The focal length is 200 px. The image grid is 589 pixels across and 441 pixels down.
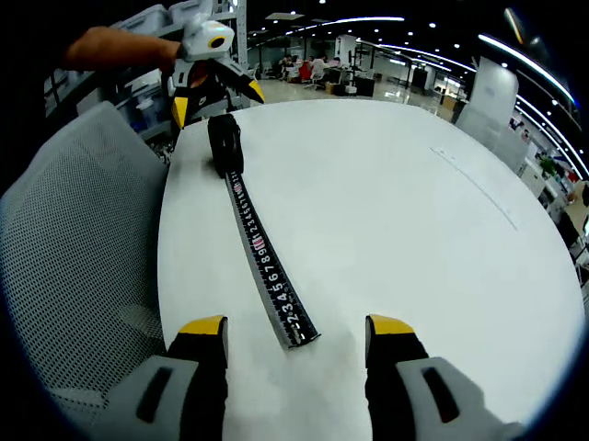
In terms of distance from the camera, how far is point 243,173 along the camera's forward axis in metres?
0.28

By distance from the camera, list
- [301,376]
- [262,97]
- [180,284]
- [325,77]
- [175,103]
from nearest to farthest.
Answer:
[301,376], [180,284], [175,103], [262,97], [325,77]

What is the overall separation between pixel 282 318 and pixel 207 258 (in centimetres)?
10.2

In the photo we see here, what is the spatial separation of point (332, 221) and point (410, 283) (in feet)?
0.36

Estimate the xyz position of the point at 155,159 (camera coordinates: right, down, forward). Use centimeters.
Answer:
(-27.9, -13.5, 29.2)

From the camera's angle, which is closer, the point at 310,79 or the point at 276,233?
the point at 276,233

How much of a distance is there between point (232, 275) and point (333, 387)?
0.13 m

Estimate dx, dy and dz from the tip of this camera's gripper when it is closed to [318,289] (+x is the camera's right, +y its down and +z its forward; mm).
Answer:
(15, -7, 39)

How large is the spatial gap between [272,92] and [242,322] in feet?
15.85

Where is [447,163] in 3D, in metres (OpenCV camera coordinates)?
(0.356, -0.154, 0.342)

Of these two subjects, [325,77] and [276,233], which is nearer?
[276,233]

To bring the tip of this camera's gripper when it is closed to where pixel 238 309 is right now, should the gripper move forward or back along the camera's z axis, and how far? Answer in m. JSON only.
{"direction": "forward", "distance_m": 0.027}

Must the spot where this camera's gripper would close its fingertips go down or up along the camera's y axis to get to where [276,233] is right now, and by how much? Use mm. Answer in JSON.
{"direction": "up", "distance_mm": 55}

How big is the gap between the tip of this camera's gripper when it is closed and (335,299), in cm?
4.4

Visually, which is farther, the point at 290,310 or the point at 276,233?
the point at 276,233

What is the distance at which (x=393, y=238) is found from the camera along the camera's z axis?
20.1cm

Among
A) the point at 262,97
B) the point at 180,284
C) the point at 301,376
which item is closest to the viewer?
the point at 301,376

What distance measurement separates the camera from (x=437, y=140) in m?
0.44

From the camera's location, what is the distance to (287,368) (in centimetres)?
12.0

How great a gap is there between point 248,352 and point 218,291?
0.205 ft

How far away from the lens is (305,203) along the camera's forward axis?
23.6 centimetres

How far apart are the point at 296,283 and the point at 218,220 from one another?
120 mm

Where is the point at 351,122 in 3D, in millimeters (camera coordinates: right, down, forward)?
(141, -279, 449)

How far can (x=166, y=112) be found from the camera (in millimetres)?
798

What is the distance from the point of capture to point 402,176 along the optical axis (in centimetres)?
28.4

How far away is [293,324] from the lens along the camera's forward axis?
0.435 feet

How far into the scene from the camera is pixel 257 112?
511mm
